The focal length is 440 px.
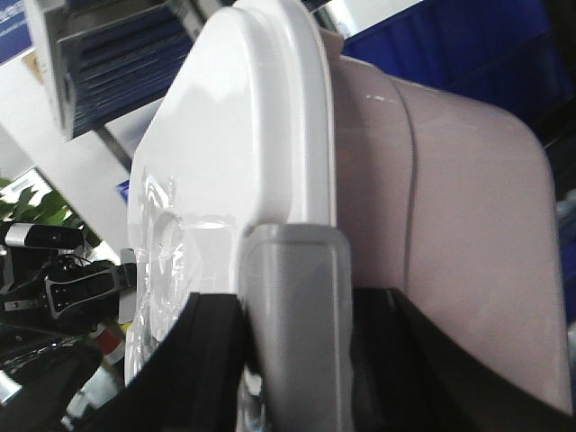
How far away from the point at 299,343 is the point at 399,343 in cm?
2.1

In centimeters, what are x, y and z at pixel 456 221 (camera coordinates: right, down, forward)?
(6.0, 0.8, 16.1)

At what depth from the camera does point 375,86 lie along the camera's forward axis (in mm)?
159

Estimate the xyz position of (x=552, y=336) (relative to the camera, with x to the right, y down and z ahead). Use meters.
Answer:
(0.098, 0.051, 0.168)

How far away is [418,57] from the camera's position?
2.788 feet

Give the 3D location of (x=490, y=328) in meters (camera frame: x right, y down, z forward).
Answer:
(0.072, 0.046, 0.160)

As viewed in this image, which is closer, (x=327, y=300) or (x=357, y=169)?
(x=327, y=300)

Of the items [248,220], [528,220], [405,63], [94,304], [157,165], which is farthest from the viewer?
[405,63]

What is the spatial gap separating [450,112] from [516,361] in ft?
0.309

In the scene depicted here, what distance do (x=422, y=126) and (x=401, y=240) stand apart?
0.144ft

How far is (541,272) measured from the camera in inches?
6.91

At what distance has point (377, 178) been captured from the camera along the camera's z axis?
0.478ft

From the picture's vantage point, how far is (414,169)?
0.155 m

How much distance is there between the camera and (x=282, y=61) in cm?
13.3

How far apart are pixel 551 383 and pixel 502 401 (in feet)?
0.382

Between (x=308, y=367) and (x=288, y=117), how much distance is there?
0.067m

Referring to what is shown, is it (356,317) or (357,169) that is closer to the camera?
(356,317)

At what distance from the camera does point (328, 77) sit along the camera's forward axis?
131 millimetres

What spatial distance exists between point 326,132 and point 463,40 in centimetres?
84.3

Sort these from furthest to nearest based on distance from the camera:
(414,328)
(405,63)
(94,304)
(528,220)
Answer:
(405,63), (94,304), (528,220), (414,328)

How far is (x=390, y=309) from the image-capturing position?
102mm

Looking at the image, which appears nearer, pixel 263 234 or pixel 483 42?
pixel 263 234

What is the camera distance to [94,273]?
0.393m
